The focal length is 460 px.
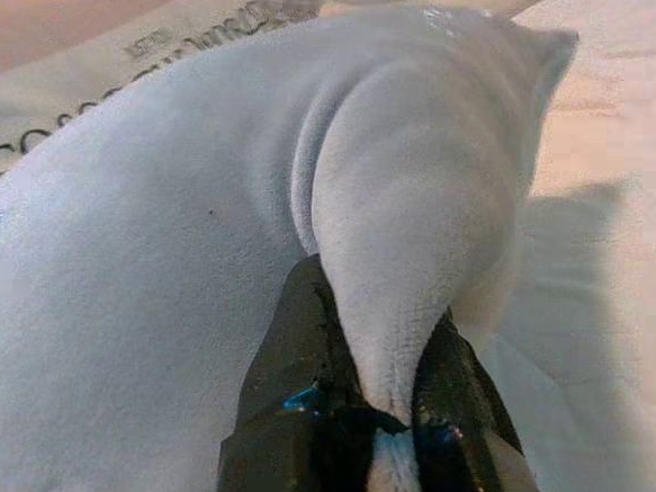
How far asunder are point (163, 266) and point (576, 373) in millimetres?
291

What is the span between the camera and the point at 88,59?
673 mm

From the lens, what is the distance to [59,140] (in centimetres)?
12.9

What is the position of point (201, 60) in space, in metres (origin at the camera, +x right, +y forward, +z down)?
(-0.040, 0.145, -0.059)

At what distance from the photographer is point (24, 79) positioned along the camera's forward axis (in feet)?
1.95

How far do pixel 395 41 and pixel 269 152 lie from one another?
64mm

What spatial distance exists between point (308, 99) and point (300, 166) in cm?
2.6

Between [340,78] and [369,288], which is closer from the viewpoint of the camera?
[369,288]

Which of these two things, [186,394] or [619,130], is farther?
[619,130]

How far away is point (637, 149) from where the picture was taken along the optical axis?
1.470 ft

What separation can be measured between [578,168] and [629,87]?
163mm

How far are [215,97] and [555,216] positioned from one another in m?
0.38

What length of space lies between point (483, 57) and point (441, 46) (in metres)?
0.03

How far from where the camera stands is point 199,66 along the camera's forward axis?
0.466ft

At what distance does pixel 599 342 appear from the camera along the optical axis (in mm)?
308

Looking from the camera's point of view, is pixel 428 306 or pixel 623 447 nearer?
pixel 428 306

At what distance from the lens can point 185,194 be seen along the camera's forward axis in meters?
0.11

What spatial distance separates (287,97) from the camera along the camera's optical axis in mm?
130

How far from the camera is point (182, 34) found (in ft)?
2.70

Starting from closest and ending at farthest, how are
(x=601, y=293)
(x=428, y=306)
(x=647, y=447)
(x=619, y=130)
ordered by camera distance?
(x=428, y=306) < (x=647, y=447) < (x=601, y=293) < (x=619, y=130)

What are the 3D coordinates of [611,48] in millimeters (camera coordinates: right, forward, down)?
(392, 649, -273)

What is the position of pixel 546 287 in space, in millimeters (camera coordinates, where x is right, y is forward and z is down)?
(170, 367, 33)

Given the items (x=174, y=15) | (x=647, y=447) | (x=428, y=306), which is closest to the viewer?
(x=428, y=306)
